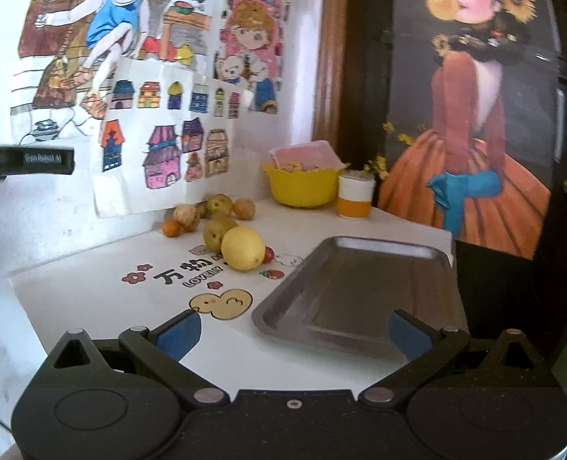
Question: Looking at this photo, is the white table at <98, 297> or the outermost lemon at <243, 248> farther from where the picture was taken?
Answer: The outermost lemon.

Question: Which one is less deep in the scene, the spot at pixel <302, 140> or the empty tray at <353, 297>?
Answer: The empty tray at <353, 297>.

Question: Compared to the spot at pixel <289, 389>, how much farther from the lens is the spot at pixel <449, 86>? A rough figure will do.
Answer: 546 mm.

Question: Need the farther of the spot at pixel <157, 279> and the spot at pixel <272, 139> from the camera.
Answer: The spot at pixel <272, 139>.

